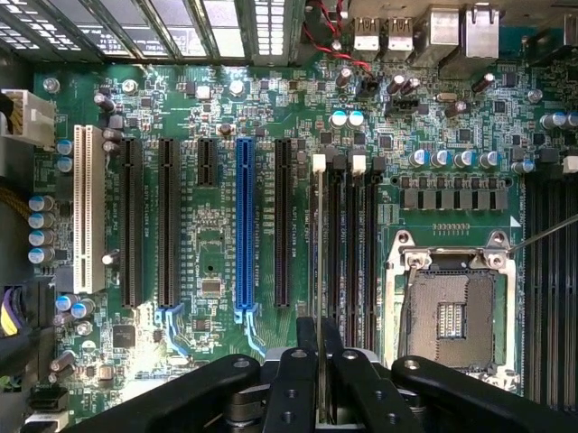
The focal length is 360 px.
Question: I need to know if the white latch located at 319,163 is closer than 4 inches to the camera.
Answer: No

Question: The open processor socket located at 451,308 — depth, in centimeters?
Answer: 19.9 centimeters

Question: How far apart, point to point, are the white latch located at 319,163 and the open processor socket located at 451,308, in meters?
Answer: 0.111 meters

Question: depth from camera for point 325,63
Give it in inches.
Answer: 7.8 inches

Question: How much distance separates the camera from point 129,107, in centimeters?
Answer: 19.3 centimeters

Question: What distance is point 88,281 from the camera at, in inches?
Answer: 7.0 inches

